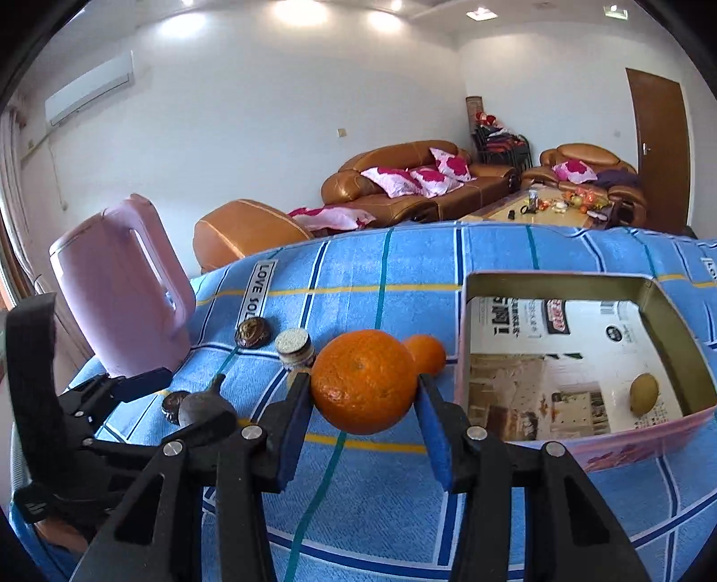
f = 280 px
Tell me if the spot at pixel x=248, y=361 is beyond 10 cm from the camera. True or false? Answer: true
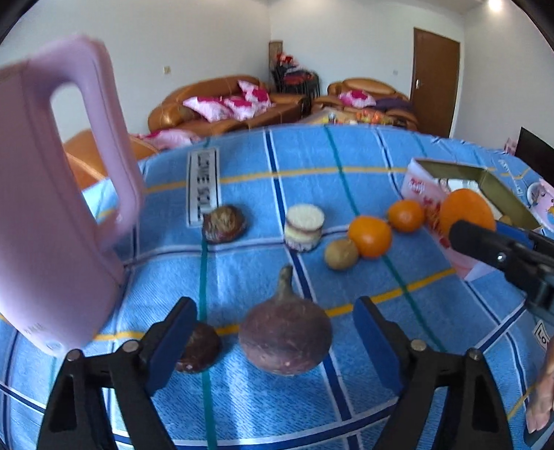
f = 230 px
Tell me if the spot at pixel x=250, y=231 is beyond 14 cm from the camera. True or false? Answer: true
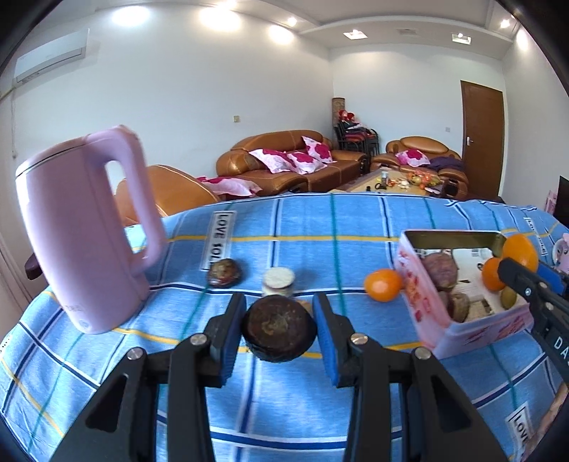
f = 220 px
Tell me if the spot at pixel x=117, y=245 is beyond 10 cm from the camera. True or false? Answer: true
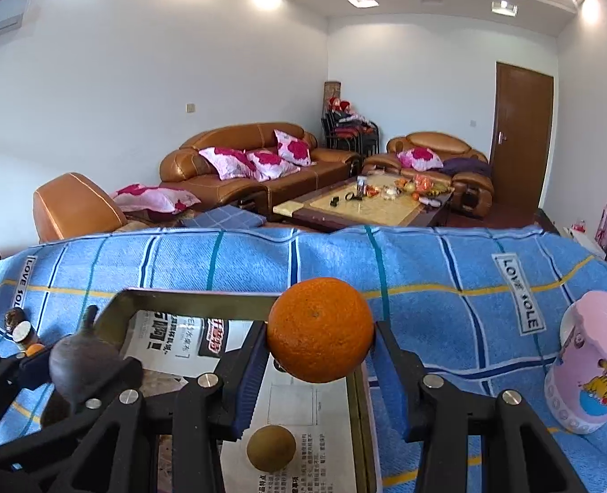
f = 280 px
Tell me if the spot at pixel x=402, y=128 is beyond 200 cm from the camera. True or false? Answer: true
